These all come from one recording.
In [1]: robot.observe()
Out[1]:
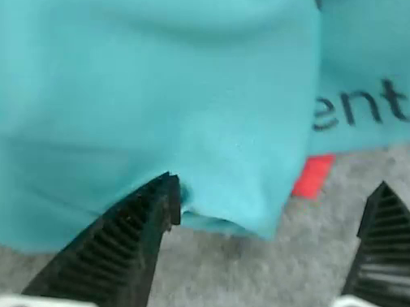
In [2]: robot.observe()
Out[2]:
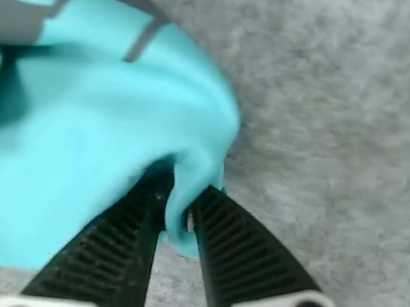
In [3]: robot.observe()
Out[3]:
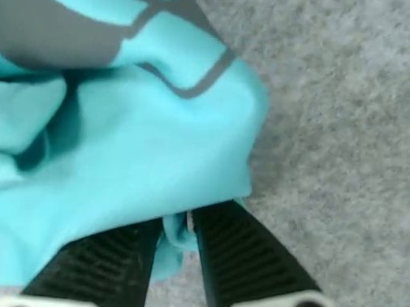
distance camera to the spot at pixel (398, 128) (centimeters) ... 14
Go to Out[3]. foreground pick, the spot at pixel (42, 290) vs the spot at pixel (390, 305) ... spot at pixel (42, 290)
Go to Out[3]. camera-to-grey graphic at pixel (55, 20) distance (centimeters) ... 10
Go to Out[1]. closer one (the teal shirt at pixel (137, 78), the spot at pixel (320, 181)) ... teal shirt at pixel (137, 78)
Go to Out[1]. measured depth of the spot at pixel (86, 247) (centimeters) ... 10
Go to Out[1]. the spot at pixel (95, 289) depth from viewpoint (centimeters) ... 9
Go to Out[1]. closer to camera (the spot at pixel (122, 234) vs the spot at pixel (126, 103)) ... spot at pixel (122, 234)
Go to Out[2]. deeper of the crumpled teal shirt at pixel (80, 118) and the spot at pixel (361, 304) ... spot at pixel (361, 304)
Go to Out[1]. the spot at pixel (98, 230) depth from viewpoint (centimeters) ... 10
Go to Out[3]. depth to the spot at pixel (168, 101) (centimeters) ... 12
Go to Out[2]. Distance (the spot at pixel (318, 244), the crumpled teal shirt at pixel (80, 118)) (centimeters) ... 12
